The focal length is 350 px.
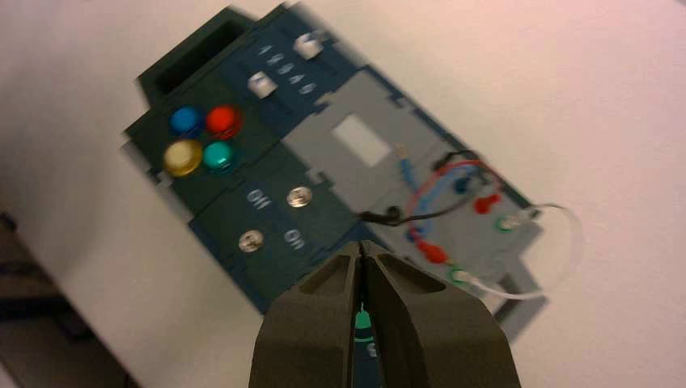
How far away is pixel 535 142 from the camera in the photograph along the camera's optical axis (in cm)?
37.4

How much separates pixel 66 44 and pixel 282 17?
1.027 feet

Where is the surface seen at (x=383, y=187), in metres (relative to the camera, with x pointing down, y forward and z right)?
(-0.007, 0.284, 0.035)

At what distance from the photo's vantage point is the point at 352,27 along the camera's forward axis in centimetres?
42.2

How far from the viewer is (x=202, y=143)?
302 mm

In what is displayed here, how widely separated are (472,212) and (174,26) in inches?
16.53

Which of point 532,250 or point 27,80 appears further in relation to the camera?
point 27,80

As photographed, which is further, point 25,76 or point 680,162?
point 25,76

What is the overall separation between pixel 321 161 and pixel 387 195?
62mm

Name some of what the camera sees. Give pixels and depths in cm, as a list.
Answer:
- blue button (186, 120): 29.7 cm

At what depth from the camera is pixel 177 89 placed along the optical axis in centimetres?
31.5

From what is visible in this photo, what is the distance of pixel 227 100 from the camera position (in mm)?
309

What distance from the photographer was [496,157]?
37.4cm

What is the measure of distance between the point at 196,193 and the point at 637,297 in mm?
422

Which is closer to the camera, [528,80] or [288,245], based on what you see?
[288,245]

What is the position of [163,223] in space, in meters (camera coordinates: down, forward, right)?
(0.031, 0.370, -0.191)

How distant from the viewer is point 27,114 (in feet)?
1.36

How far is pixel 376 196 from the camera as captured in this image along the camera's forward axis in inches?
11.12
